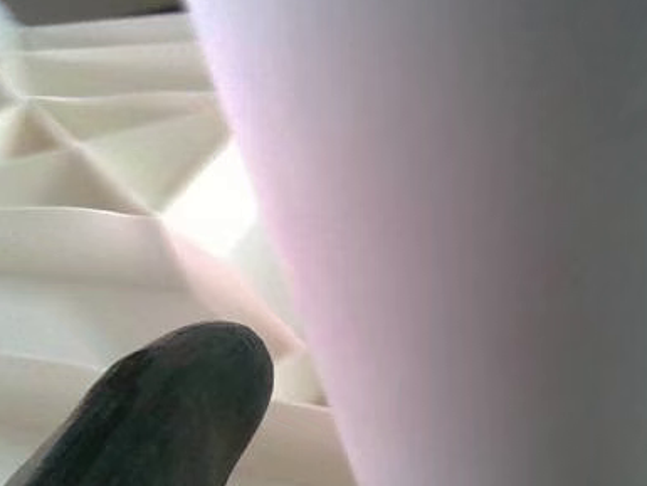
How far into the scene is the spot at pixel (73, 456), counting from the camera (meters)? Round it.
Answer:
Around 0.07 m.
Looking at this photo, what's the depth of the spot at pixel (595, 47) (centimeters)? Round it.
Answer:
That's 4 cm.
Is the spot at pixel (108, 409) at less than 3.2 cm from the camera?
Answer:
no
